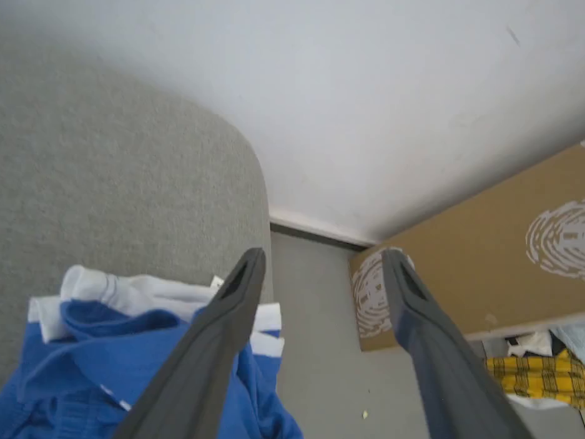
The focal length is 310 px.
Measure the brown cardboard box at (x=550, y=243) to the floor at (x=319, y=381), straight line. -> The 3D distance between the brown cardboard box at (x=550, y=243) and the floor at (x=319, y=381) comes to 0.477 metres.
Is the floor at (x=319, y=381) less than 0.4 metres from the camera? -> no
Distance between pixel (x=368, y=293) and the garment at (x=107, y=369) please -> The estimated distance from the garment at (x=107, y=369) to pixel (x=368, y=293) is 0.633 metres.
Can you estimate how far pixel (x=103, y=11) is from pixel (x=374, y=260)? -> The Euclidean distance from pixel (x=374, y=260) to pixel (x=103, y=11) measures 0.637 metres.
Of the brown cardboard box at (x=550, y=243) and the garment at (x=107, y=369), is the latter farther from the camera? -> no
